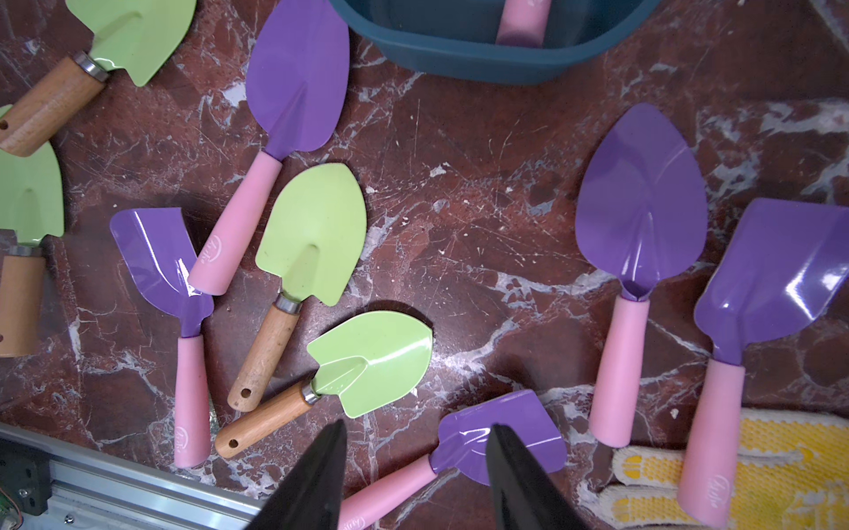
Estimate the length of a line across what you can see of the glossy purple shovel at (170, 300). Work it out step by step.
True size ~ 19.0 cm
Edges: (145, 208), (210, 445)
Size in pixels = sqrt((210 - 145)**2 + (445 - 208)**2) = 246 px
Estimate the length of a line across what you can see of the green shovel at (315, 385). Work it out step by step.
True size ~ 18.7 cm
Edges: (221, 429), (432, 332)
Size in pixels = sqrt((432 - 221)**2 + (429 - 332)**2) = 232 px
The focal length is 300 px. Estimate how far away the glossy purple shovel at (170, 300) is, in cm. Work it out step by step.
Depth = focal length * true size / size in pixels = 300 * 19.0 / 246 = 23.2 cm
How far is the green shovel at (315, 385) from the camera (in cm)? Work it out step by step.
Depth = focal length * true size / size in pixels = 300 * 18.7 / 232 = 24.2 cm
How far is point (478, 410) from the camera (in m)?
0.221
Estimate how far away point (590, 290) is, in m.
0.214
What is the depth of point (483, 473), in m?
0.241
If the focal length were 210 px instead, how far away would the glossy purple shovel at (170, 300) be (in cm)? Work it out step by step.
Depth = focal length * true size / size in pixels = 210 * 19.0 / 246 = 16.2 cm
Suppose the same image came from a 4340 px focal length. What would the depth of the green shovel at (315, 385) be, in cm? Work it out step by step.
Depth = focal length * true size / size in pixels = 4340 * 18.7 / 232 = 349.8 cm
